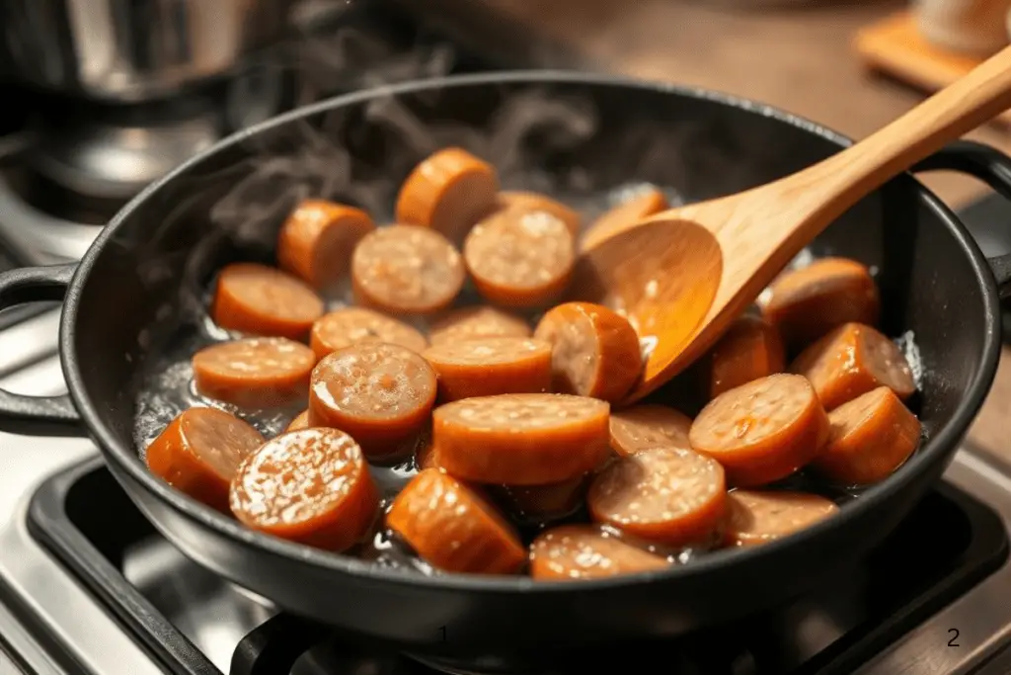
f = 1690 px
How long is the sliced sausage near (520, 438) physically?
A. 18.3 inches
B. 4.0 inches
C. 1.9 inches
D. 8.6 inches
C
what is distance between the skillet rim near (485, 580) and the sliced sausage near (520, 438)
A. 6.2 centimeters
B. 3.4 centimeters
A
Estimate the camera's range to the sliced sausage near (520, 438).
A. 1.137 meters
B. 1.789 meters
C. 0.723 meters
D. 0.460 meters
D
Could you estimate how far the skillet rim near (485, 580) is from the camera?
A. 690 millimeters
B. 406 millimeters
B
